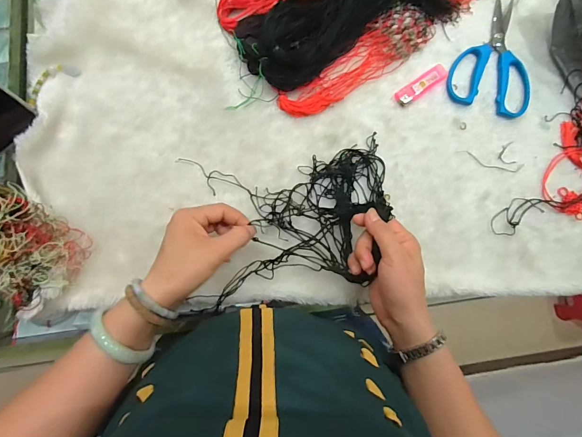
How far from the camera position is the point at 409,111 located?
457 mm

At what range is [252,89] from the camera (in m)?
0.445

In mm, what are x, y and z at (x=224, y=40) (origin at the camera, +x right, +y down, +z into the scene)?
(-86, -232, 440)

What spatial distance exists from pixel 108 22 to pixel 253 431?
18.81 inches

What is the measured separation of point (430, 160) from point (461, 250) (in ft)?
0.409

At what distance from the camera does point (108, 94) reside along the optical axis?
44.0 cm

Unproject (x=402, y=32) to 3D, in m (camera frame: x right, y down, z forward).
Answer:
(0.150, -0.250, 0.444)

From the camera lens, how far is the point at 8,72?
540 mm

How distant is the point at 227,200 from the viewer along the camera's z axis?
447 mm

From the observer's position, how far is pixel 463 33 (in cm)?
46.2

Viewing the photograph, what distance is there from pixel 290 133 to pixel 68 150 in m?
0.273

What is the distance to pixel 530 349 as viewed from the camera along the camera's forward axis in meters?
1.400

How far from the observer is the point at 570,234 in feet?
1.542

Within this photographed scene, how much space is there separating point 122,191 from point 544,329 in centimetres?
164.8

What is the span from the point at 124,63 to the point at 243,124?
0.551ft

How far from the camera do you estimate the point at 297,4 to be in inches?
16.02

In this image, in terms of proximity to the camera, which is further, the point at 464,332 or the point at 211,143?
the point at 464,332

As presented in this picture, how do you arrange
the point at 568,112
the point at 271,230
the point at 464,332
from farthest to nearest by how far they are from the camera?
the point at 464,332, the point at 568,112, the point at 271,230

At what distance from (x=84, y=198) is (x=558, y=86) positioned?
653 millimetres

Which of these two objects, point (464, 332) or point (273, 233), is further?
point (464, 332)

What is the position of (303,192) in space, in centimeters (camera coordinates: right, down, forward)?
(1.7, -3.4, 44.1)

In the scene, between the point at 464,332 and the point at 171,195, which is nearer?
the point at 171,195

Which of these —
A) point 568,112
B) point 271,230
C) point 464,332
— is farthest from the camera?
point 464,332
